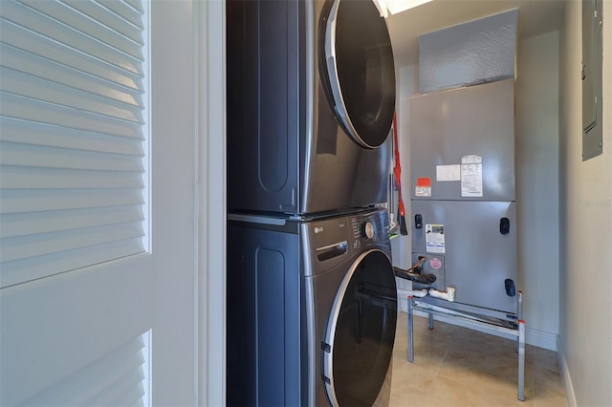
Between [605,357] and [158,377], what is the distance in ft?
4.29

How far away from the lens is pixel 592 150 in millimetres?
1103

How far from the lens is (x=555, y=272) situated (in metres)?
2.09

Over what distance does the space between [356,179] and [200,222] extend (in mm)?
542

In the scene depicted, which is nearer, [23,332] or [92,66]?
[23,332]

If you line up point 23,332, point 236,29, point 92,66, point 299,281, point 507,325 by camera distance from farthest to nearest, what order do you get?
point 507,325, point 236,29, point 299,281, point 92,66, point 23,332

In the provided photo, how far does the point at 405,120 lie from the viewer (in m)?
2.70

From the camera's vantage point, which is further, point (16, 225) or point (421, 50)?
point (421, 50)

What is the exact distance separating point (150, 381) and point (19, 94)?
0.42 m

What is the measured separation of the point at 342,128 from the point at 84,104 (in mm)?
609

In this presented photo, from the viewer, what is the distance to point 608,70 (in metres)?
0.88

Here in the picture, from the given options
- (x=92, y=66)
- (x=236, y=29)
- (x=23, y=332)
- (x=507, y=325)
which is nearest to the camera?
(x=23, y=332)

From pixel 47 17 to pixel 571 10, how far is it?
2.20 m

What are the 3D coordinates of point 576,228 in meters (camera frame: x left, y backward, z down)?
(-1.35, -1.45, 0.13)

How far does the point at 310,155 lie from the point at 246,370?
25.5 inches

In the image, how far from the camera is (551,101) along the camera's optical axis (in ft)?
6.78

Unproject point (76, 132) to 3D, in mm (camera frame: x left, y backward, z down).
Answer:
(278, -352, -87)

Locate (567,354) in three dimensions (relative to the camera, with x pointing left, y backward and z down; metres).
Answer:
(-1.53, -1.70, 0.89)

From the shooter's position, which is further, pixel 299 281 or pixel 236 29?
pixel 236 29

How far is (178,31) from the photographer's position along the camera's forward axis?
1.63 ft

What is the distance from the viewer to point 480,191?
5.99 feet

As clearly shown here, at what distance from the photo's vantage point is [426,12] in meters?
1.84

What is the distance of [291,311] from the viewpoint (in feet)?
2.42
